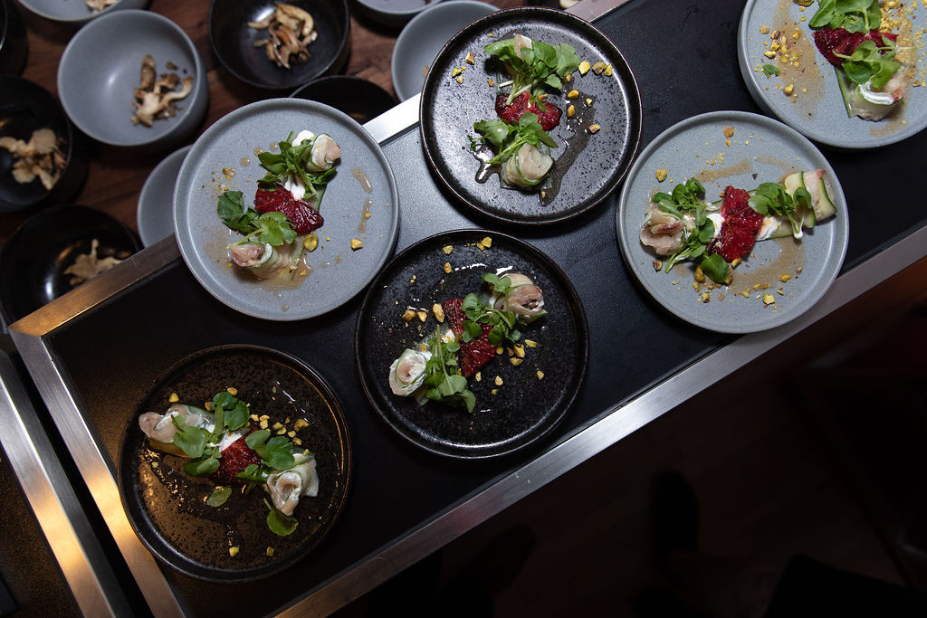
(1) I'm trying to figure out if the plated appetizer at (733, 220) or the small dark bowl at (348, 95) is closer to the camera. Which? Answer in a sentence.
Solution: Of the small dark bowl at (348, 95) and the plated appetizer at (733, 220), the one nearer the lens is the plated appetizer.
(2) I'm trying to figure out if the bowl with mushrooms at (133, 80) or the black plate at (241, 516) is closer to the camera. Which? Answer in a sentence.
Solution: Of the black plate at (241, 516) and the bowl with mushrooms at (133, 80), the one nearer the lens is the black plate.
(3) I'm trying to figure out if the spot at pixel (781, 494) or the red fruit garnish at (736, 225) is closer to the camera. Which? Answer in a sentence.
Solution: Of the red fruit garnish at (736, 225) and the spot at pixel (781, 494), the one nearer the lens is the red fruit garnish at (736, 225).
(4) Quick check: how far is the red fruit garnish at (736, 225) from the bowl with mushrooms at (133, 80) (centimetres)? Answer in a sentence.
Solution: The real-world distance between the red fruit garnish at (736, 225) and the bowl with mushrooms at (133, 80) is approximately 67.9 cm.
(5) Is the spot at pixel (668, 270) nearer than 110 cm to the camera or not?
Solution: yes
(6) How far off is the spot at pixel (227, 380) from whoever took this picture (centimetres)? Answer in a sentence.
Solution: From the lens, the spot at pixel (227, 380) is about 56.1 cm away.
